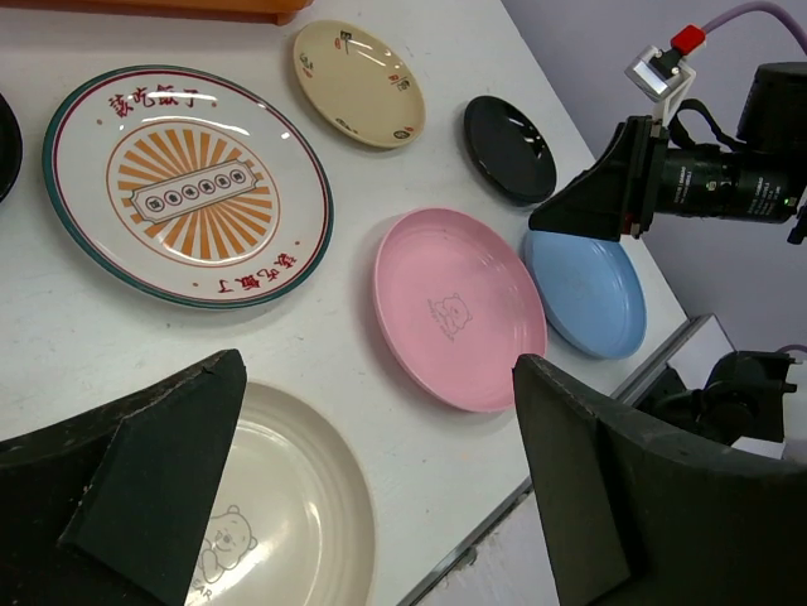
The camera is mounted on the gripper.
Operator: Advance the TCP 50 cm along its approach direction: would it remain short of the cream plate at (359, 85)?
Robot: Nope.
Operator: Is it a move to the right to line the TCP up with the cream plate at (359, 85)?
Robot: Nope.
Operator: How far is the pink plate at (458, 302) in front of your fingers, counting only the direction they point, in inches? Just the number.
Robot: 9.0
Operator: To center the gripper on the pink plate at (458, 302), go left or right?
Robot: right
